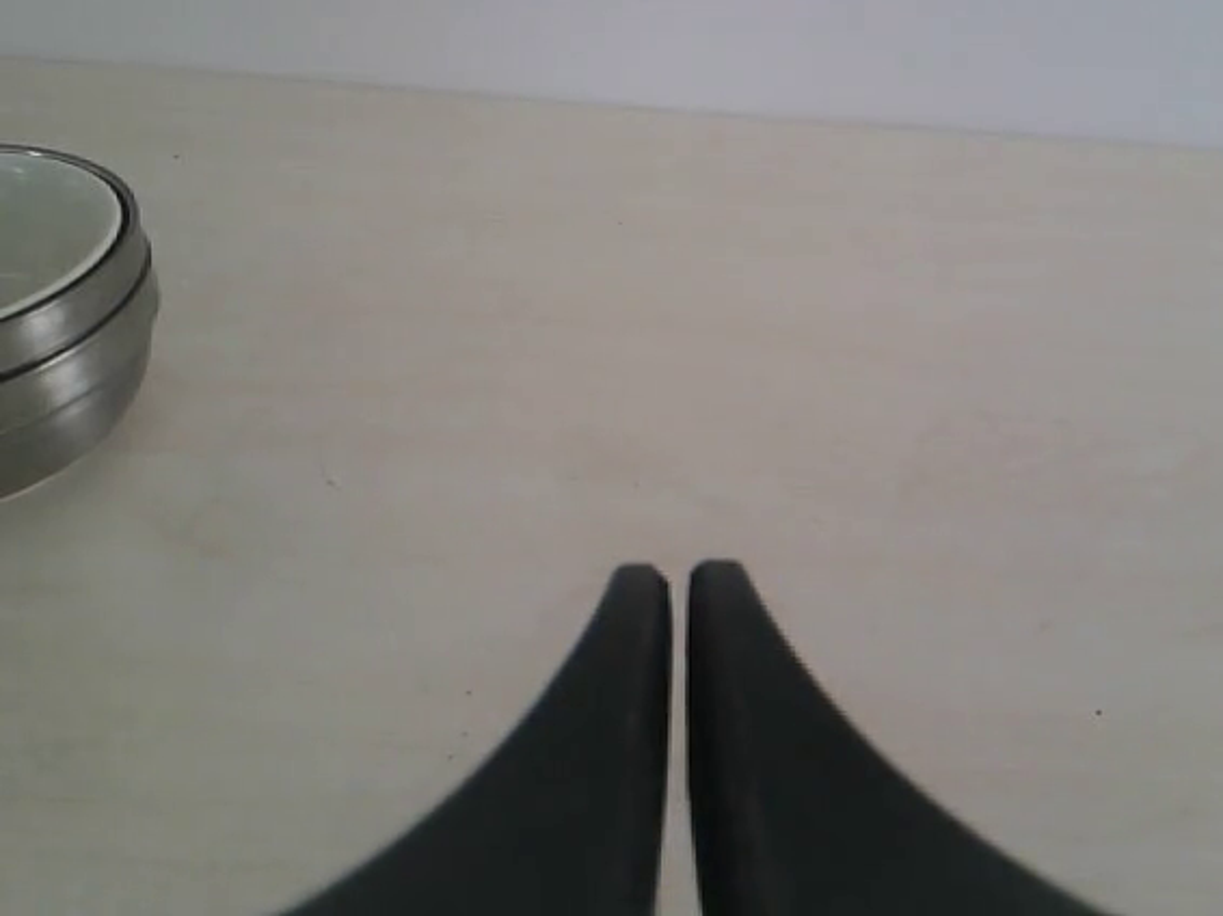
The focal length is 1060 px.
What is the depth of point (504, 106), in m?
0.657
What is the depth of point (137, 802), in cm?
26.8
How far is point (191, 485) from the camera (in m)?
0.362
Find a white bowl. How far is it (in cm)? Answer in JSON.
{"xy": [39, 232], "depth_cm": 37.5}
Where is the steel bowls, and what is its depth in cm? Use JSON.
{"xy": [65, 361], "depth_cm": 32.9}
